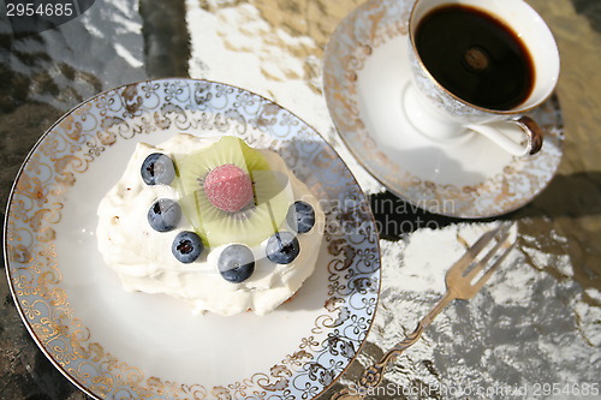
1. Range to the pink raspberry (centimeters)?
35.8 centimeters
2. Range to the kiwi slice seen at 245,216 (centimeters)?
37.1 centimeters
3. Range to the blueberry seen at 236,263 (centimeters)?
36.0 centimeters
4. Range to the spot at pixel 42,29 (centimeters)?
46.9 centimeters
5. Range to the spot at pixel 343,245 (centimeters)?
41.7 centimeters
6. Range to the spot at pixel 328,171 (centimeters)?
42.4 centimeters
